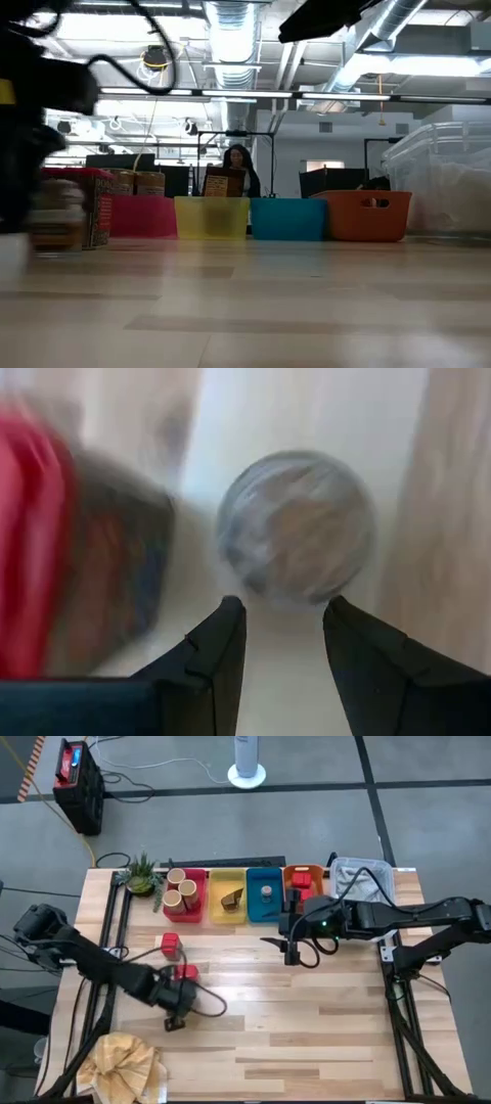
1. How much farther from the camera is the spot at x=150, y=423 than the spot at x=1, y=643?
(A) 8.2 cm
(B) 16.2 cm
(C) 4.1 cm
(A)
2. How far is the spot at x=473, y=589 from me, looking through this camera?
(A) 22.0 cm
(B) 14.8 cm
(B)
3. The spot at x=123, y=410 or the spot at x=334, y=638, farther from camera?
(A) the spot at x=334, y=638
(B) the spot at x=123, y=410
(B)
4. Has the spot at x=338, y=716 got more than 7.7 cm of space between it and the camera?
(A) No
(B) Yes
(B)
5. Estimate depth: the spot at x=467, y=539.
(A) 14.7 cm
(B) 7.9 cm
(A)
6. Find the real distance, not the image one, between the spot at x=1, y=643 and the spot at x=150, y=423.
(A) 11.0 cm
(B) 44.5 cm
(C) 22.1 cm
(A)
